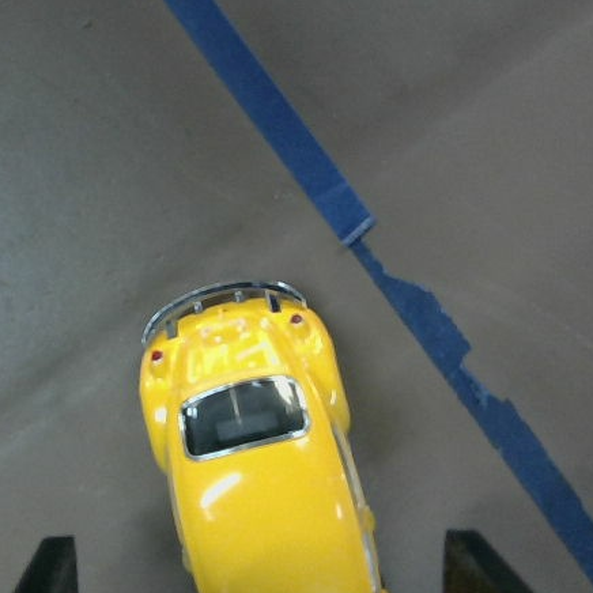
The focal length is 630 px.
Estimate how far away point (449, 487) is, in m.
0.169
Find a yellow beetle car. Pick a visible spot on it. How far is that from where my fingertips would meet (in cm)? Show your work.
Where the fingertips would meet: pixel (256, 551), depth: about 16.0 cm
Yellow beetle car: pixel (244, 404), depth: about 13.7 cm
Ahead = object depth - fingertip depth = 13.7 - 16.0 = -2.3 cm
Right of the fingertips: about -0.4 cm
Down from the fingertips: about -4.0 cm
Distance = sqrt(ahead^2 + right^2 + down^2) = sqrt((-2.3)^2 + (-0.4)^2 + (-4.0)^2) = 4.6 cm
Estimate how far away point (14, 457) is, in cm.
17.4
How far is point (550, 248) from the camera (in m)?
0.160
